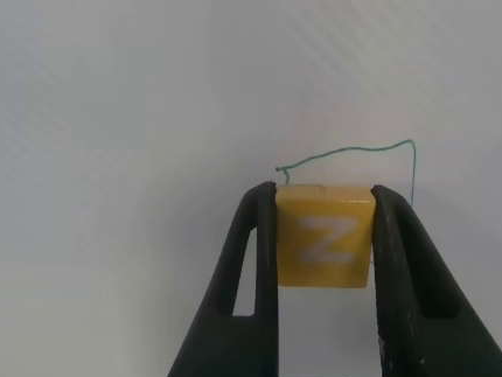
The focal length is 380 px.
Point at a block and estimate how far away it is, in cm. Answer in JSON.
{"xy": [325, 211], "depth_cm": 11.2}
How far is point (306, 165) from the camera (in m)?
0.140
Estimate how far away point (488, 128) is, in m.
0.136
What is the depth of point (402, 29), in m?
0.122
